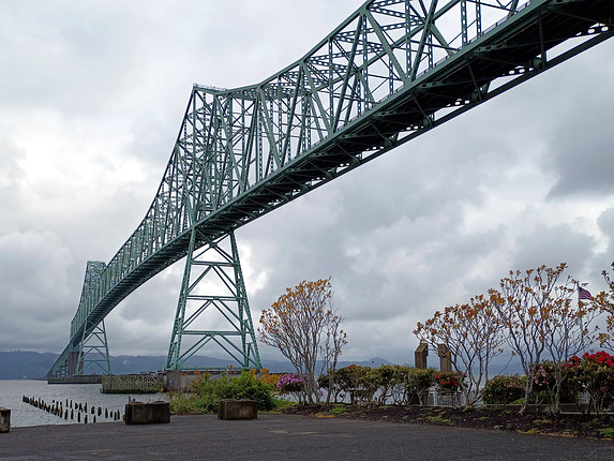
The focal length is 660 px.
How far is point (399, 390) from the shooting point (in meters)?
22.0

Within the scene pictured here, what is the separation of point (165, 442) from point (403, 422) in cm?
645

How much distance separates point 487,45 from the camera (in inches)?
847

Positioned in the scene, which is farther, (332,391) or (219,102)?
(219,102)

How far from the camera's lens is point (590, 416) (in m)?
14.5

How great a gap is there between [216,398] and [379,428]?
10.8 meters

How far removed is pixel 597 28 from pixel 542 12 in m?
1.92

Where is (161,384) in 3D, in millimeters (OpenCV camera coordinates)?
(-12151, 12823, 55591)

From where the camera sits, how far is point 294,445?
43.0 feet

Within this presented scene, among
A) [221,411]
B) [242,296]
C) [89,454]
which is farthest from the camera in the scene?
[242,296]

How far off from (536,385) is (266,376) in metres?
13.6

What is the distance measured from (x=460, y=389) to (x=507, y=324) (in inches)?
193

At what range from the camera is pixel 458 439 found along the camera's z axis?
523 inches

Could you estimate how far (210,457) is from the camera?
1157 centimetres

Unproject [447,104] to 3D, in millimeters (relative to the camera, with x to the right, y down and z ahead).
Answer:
(5641, -5062, 26539)

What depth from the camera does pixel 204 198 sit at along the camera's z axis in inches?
2209

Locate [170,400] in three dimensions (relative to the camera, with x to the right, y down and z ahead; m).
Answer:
(-5.92, 7.39, 28.98)

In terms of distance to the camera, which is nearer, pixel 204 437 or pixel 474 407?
pixel 204 437

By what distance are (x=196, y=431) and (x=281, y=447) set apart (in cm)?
458

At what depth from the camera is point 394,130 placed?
30.0m

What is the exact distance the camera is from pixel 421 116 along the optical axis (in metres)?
28.1

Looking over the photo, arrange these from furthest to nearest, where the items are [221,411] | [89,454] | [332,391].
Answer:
1. [332,391]
2. [221,411]
3. [89,454]

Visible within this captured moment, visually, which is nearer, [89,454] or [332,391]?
[89,454]
